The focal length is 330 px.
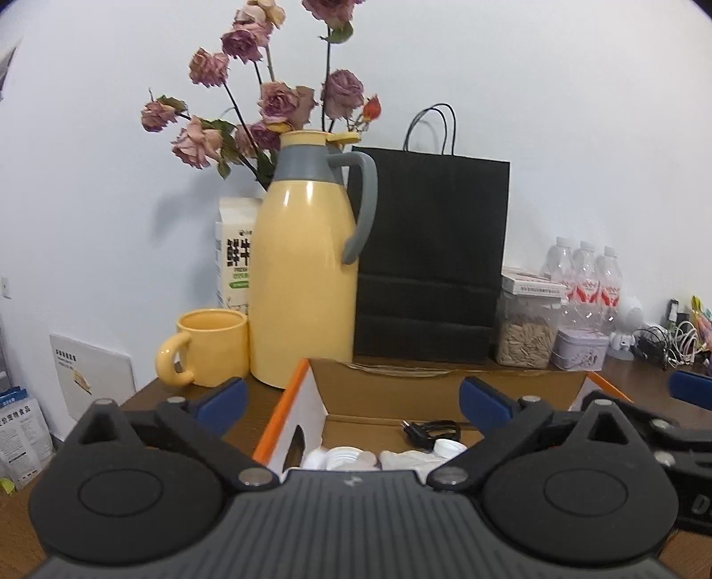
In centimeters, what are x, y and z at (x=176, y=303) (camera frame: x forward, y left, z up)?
(68.3, 40.6, -1.2)

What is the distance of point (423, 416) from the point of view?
0.333 meters

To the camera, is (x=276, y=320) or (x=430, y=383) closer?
(x=430, y=383)

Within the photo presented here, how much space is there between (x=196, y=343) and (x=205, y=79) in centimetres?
39.7

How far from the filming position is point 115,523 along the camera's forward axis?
37 millimetres

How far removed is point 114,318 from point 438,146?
87.5 centimetres

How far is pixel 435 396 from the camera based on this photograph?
0.327 m

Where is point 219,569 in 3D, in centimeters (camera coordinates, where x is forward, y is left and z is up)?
(3.3, 2.0, -4.0)

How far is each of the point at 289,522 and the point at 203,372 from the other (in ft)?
1.230

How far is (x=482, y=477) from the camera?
2.36 inches

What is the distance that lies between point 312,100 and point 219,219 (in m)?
0.218

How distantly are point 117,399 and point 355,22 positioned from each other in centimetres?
114.5

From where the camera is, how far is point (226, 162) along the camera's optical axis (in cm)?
44.1

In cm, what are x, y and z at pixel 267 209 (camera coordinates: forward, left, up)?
(37.4, 10.2, 10.4)

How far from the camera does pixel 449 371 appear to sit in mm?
321

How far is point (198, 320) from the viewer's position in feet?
1.389

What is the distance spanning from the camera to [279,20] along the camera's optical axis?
1.180 ft

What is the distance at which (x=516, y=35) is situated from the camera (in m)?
0.478

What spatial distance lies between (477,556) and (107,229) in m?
0.927

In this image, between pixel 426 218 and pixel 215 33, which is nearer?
pixel 426 218

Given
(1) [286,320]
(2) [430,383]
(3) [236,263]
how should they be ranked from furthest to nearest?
1. (3) [236,263]
2. (1) [286,320]
3. (2) [430,383]

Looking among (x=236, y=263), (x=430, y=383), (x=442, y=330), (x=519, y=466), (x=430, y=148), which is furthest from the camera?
(x=430, y=148)

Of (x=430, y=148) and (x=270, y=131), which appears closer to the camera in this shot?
(x=270, y=131)
